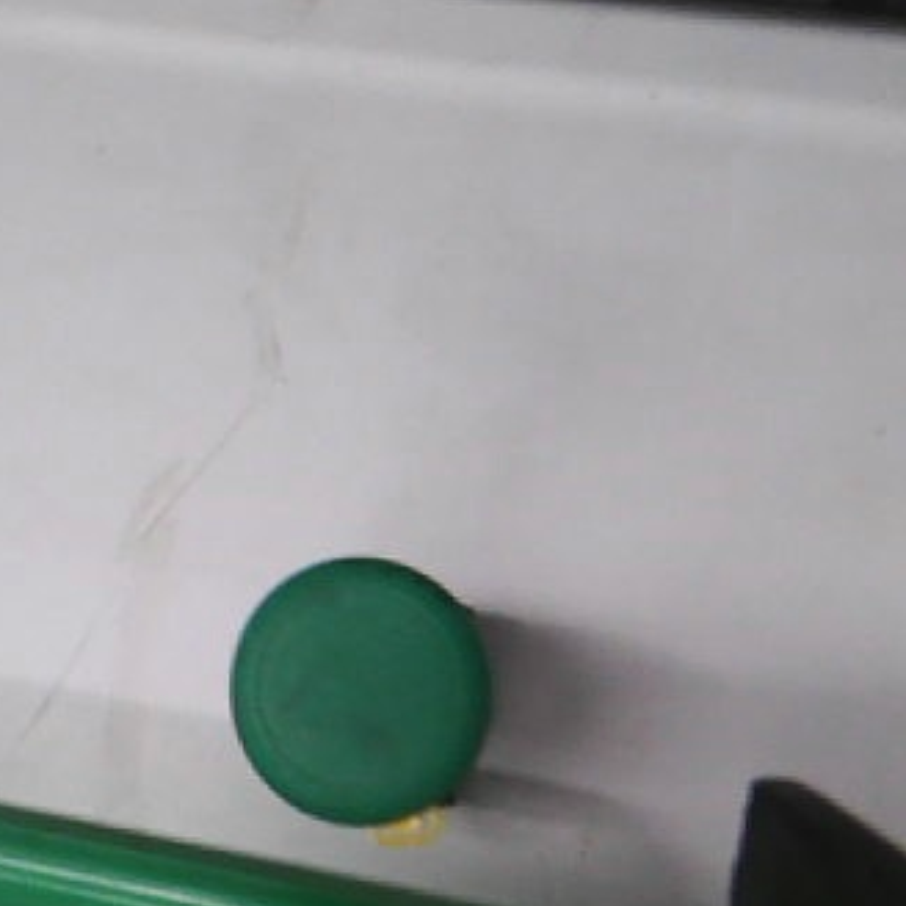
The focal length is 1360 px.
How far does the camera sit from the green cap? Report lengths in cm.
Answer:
19.8 centimetres.
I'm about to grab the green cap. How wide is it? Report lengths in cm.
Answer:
3.8 centimetres.
